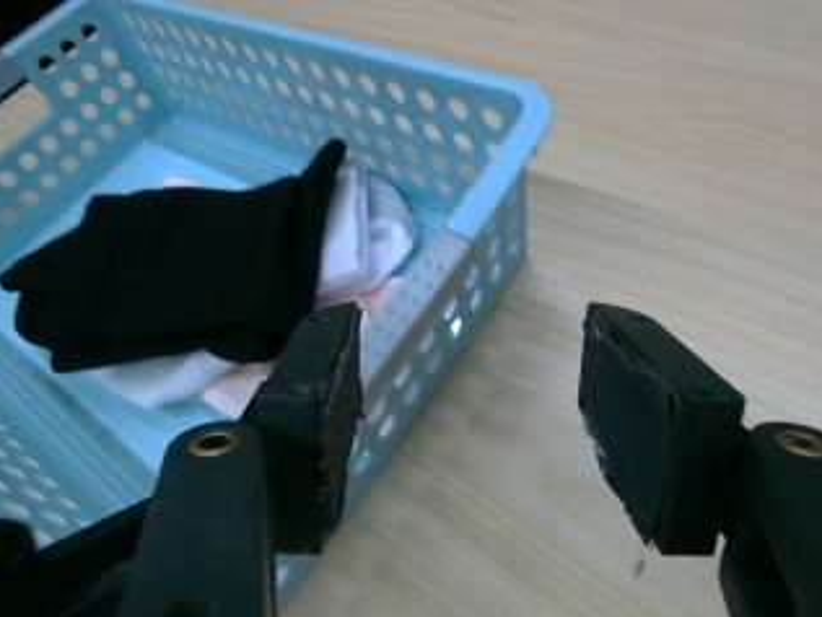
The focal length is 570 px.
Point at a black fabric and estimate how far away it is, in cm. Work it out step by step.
Position in the image: (180, 276)
Opposite edges: (17, 316), (320, 245)
Apparent size = sqrt((320 - 17)^2 + (316 - 245)^2) = 311 px
Actual size ≈ 13.6 cm
Distance = focal length * actual size / apparent size = 570 * 13.6 / 311 = 24.9 cm
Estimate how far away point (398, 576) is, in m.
0.195
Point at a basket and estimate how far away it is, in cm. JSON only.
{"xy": [195, 94], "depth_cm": 33.2}
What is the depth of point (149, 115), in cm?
35.5
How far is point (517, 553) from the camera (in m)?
0.192
